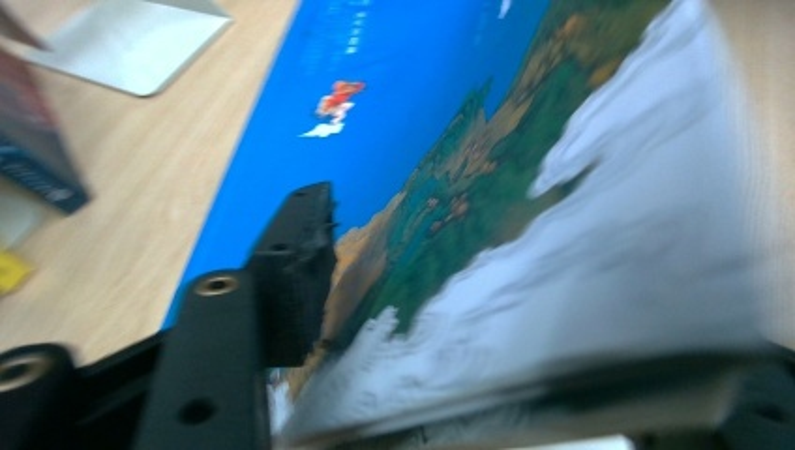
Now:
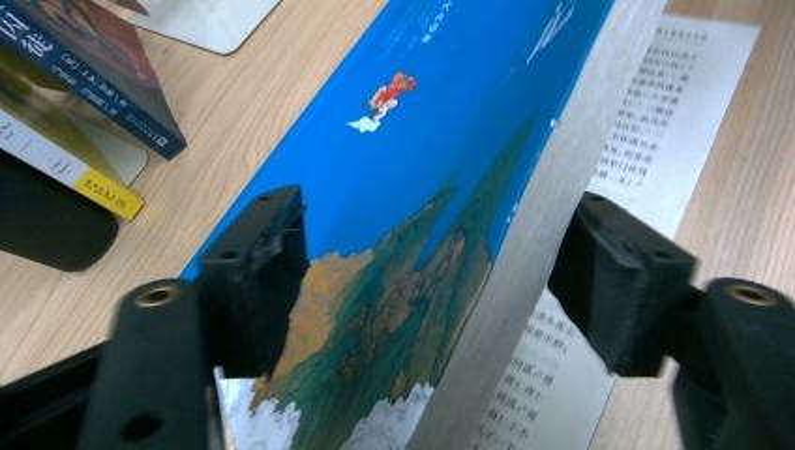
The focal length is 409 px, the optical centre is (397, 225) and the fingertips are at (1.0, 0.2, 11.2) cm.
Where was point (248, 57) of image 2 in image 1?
[172, 100]
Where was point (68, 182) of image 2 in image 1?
out of view
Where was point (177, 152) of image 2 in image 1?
[80, 207]
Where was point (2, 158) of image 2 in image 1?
out of view
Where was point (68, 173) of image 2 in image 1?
out of view
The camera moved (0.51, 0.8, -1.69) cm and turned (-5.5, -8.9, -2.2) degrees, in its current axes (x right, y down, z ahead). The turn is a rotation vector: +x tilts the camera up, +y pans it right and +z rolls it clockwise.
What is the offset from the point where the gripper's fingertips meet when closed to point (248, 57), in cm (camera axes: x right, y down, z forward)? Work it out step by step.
In image 1: (172, 100)
Lens distortion: small
With the camera's turn undone = (172, 100) rotated by (5.5, 8.9, 2.2) degrees = (248, 59)
Parallax in y = 59 − 57 = 2 px, too small to triangulate
Estimated depth ≈ 27.9 cm
Right of the camera ≈ -10.3 cm
Down from the camera ≈ -11.6 cm
From the fingertips = (right, down, depth) − fingertips = (-10.3, -11.6, 27.9) − (1.0, 0.2, 11.2) = (-11.3, -11.8, 16.7) cm
Is that point where the fingertips would close? no
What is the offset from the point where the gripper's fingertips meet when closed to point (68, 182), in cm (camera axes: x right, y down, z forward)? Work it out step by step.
In image 1: out of view, so can't triangulate
Estimated depth ≈ 20.3 cm
Right of the camera ≈ -16.6 cm
Down from the camera ≈ -2.1 cm
From the fingertips = (right, down, depth) − fingertips = (-16.6, -2.1, 20.3) − (1.0, 0.2, 11.2) = (-17.6, -2.3, 9.1) cm
Is that point where the fingertips would close? no
